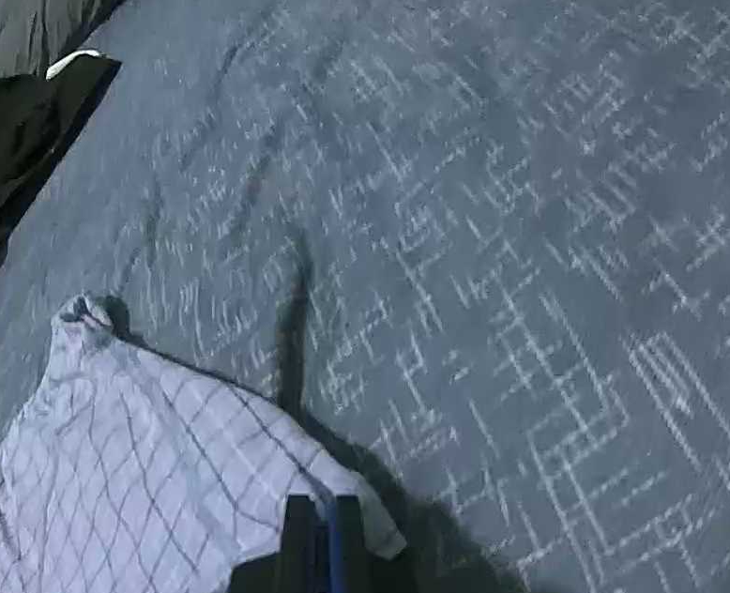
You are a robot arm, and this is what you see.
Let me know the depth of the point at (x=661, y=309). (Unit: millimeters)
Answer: Its depth is about 113 millimeters.
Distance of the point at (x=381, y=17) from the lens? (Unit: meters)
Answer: Close to 0.245 meters.
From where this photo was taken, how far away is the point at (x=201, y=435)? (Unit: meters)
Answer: I'd say 0.169 meters.
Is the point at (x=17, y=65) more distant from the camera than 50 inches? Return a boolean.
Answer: false
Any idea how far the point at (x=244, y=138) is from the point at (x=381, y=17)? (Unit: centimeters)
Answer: About 8.7 centimeters.
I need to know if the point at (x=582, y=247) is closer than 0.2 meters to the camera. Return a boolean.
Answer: true
